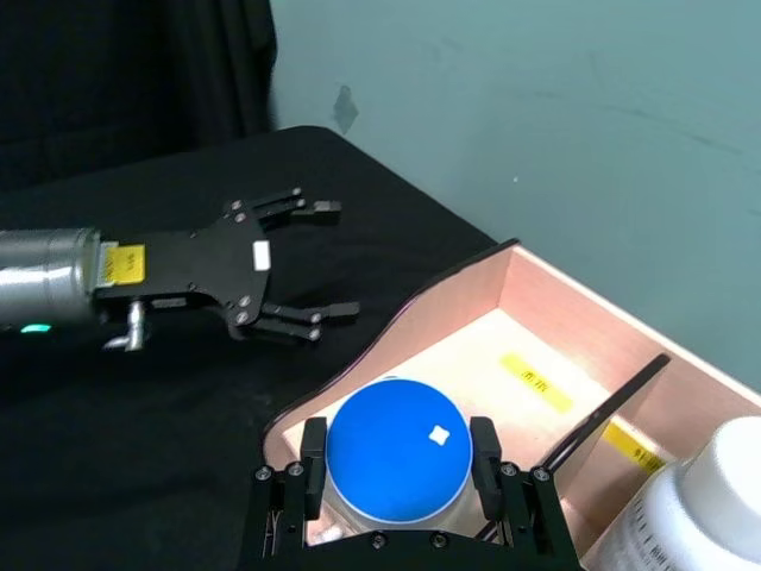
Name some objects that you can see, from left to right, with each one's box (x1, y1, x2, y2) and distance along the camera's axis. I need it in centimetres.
- wooden box: [265, 243, 761, 556]; 31.0 cm
- white plastic bottle: [583, 418, 761, 571]; 13.9 cm

